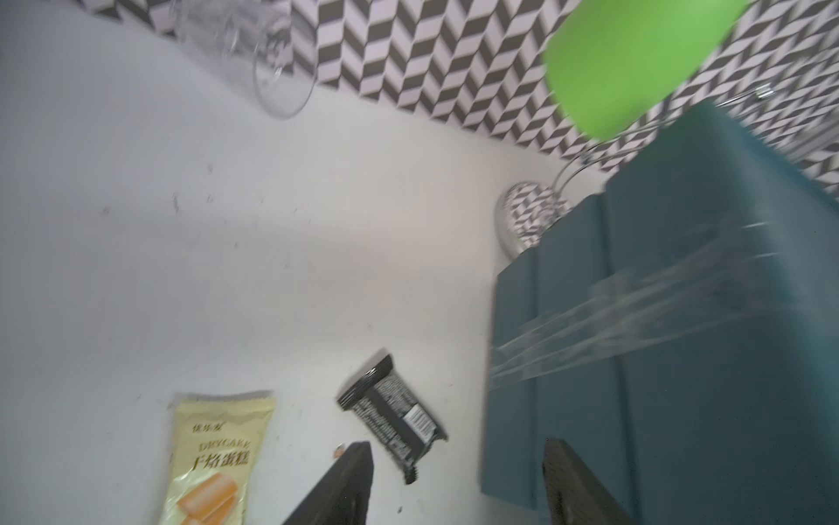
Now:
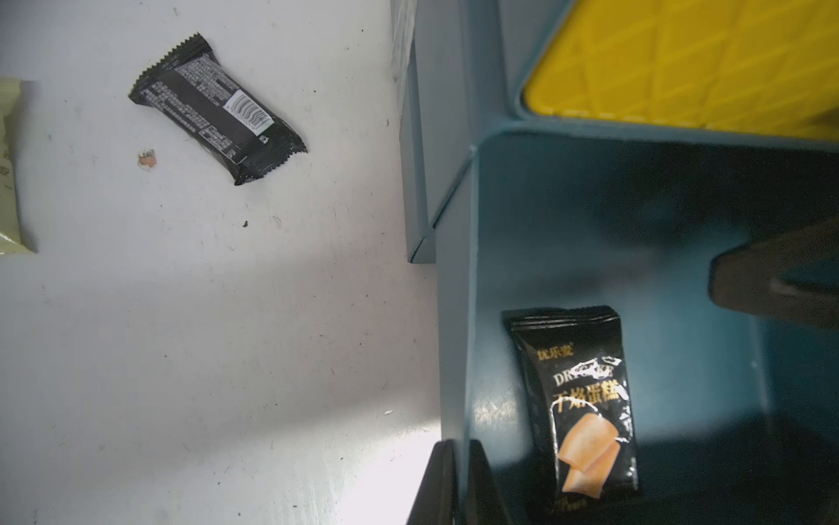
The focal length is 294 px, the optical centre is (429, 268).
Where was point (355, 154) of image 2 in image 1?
[474, 438]
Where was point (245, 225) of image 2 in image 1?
[400, 510]
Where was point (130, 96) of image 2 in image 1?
[339, 402]
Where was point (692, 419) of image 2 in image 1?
out of view
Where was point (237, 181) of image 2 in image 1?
[408, 481]
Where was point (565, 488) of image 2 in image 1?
out of view
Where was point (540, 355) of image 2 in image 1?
out of view
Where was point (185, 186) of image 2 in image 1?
hidden
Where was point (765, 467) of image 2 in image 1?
out of view
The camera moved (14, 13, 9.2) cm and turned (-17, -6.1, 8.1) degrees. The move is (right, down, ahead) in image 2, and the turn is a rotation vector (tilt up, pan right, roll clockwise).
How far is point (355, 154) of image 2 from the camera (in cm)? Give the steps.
Match in image 1: (474, 438)
Lens distortion: small, but non-square pixels can throw off triangulation
Estimated depth: about 20.8 cm
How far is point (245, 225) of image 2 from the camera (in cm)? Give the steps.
Match in image 1: (400, 510)
Lens distortion: small, but non-square pixels can throw off triangulation
Estimated depth: about 18.3 cm
